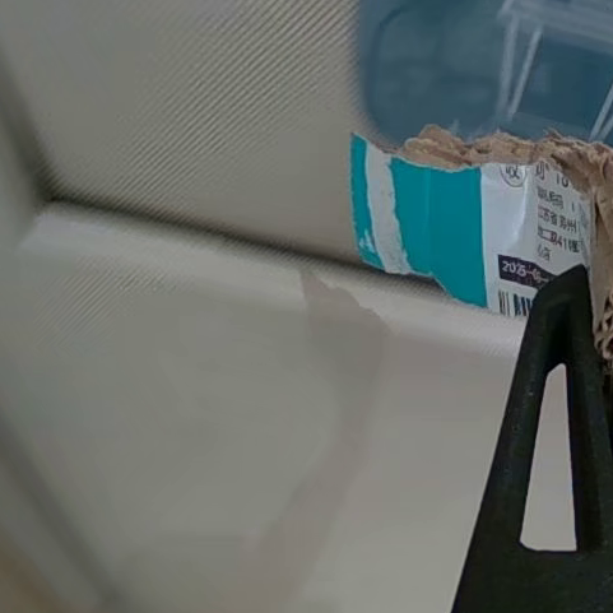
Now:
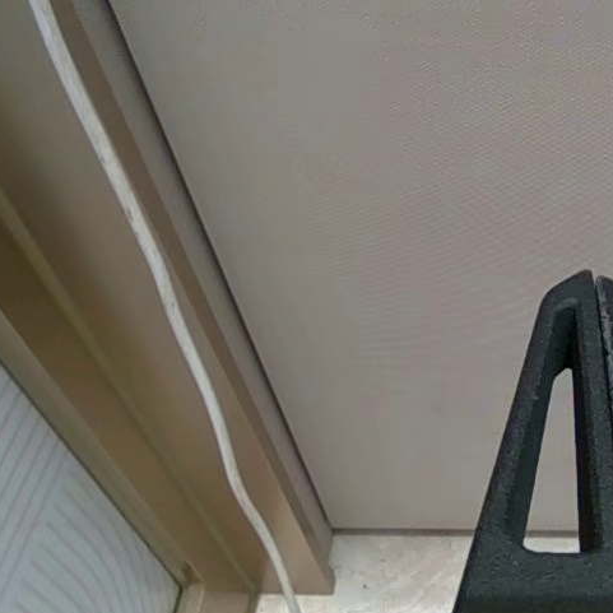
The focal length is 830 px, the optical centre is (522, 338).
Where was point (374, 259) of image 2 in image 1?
[219, 479]
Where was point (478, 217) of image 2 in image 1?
[358, 479]
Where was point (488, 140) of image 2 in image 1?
[387, 434]
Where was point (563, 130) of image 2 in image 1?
[484, 445]
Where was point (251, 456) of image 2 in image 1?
out of view
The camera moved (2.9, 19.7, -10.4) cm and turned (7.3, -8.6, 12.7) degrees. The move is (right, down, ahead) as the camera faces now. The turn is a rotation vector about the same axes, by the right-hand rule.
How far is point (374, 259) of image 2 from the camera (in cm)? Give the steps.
In image 1: (219, 479)
Lens distortion: small
Without the rotation = (219, 479) rotated by (-7.3, 8.6, -12.7) degrees = (394, 632)
Shift in y = 632 − 259 = 373 px
Pixels from centre = 632 − 338 = 294 px
Depth = (focal length × move down − pixels from centre × move ahead) ÷ shift = (830 × 19.7 − 294 × (-10.4)) ÷ 373 = (16351 − (-3057.6)) ÷ 373 = 19408.6 ÷ 373 = 52.0 cm
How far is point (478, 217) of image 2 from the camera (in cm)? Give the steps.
In image 1: (358, 479)
Lens distortion: small
Without the rotation = (358, 479) rotated by (-7.3, 8.6, -12.7) degrees = (528, 607)
Shift in y = 607 − 217 = 390 px
Pixels from centre = 607 − 338 = 269 px
Depth = (focal length × move down − pixels from centre × move ahead) ÷ shift = (830 × 19.7 − 269 × (-10.4)) ÷ 390 = (16351 − (-2797.6)) ÷ 390 = 19148.6 ÷ 390 = 49.1 cm
